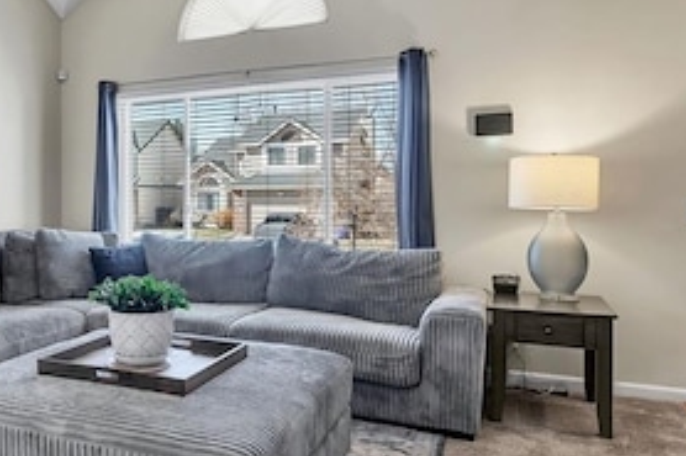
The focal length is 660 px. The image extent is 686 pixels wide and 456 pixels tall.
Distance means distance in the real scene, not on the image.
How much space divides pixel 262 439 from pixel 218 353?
76 cm

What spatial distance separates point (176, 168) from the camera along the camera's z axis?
4784 mm

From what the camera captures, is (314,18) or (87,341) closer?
(87,341)

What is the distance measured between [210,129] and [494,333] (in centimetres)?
235

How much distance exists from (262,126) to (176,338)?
2237 millimetres

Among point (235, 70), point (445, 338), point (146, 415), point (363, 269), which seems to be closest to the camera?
point (146, 415)

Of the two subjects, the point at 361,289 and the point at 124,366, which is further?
the point at 361,289

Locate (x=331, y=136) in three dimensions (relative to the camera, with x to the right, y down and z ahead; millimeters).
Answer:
(-115, -607, 4499)

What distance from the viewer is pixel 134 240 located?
485cm

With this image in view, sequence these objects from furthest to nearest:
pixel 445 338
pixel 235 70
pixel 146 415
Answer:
pixel 235 70
pixel 445 338
pixel 146 415

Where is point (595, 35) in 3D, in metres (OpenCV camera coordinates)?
(1.31, -1.07, 4.11)

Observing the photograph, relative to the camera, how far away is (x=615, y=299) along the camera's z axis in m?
4.18

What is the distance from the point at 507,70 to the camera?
4.20 m

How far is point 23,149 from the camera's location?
447 centimetres

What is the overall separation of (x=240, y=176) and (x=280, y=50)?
906 millimetres

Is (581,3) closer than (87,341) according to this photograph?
No

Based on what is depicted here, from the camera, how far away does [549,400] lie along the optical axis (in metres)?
4.01

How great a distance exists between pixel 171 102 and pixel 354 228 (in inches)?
64.2

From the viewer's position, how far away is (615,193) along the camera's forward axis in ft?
13.6

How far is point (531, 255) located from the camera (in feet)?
12.8

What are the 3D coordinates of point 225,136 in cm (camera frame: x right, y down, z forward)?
(-86, -66, 469)

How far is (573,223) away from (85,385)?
9.95 feet

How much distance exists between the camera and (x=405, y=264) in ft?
12.5
